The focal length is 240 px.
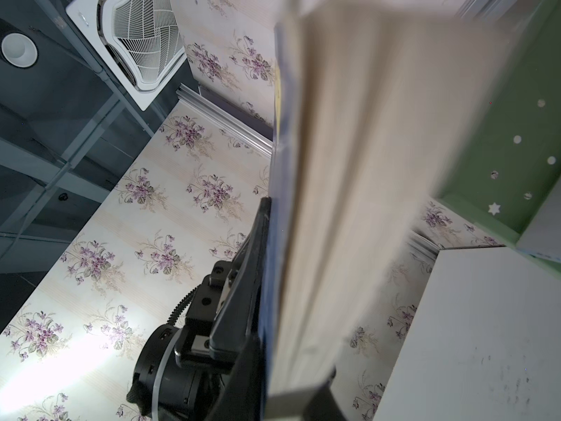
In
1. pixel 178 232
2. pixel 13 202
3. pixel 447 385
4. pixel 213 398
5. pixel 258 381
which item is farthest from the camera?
pixel 13 202

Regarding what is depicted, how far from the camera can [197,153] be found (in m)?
0.758

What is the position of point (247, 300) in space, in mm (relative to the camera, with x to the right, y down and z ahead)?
(-21, 53, 148)

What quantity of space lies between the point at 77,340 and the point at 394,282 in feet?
3.010

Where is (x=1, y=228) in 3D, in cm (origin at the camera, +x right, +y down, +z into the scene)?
(-237.1, 14.2, 192.8)

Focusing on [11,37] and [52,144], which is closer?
[11,37]

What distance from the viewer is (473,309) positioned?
1.693ft

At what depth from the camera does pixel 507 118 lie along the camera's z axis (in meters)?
0.189

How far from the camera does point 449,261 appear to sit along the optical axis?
652 mm

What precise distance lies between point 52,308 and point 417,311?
39.55 inches

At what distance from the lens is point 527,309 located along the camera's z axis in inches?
16.74

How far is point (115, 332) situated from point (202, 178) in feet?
1.544

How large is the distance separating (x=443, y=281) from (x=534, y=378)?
10.99 inches

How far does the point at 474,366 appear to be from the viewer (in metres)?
0.456

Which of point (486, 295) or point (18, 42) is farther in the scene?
point (18, 42)

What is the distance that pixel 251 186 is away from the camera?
757 millimetres

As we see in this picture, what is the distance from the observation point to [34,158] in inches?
71.76

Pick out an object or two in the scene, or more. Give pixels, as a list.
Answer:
- white ceiling vent (136, 44)
